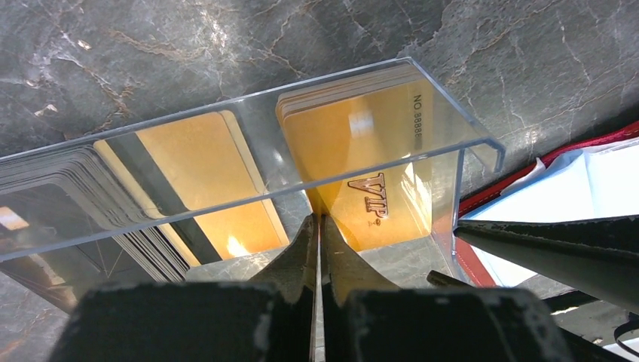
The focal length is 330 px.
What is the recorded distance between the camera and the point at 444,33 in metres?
0.123

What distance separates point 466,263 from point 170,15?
21.1 cm

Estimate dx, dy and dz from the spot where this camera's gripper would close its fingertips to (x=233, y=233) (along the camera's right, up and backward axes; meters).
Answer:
(-0.046, -0.009, -0.024)

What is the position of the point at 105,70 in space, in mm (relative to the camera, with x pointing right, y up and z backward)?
(-80, 41, -118)

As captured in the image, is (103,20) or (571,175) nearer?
(103,20)

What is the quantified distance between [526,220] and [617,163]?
0.163 feet

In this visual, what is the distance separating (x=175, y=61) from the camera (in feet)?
0.389

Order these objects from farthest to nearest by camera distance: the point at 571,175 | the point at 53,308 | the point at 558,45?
1. the point at 53,308
2. the point at 571,175
3. the point at 558,45

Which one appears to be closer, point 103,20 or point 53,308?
point 103,20

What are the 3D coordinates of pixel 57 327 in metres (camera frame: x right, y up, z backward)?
(-0.184, -0.100, -0.223)

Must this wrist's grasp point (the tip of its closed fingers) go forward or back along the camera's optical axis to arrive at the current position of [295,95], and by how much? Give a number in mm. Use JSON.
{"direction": "back", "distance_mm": 25}

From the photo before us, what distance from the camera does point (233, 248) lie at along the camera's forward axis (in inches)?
7.12

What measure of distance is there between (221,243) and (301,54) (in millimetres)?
109

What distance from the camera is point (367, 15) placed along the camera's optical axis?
11.6cm

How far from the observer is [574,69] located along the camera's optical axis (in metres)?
0.138

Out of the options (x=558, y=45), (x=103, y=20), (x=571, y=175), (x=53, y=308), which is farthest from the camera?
(x=53, y=308)

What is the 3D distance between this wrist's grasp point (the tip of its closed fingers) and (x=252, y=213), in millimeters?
39

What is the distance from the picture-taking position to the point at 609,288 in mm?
90

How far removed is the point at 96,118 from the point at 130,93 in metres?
0.019

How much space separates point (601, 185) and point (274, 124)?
0.563 feet

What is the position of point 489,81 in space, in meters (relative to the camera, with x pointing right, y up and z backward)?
(0.070, 0.043, -0.137)

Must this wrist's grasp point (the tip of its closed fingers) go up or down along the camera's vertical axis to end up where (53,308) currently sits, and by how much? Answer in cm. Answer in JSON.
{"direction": "down", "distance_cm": 6.3}

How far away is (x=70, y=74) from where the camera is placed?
11.7 cm

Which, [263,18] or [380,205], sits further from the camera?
[380,205]

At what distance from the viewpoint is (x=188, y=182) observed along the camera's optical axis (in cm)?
14.5

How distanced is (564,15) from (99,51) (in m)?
0.172

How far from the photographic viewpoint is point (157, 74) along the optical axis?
0.121 meters
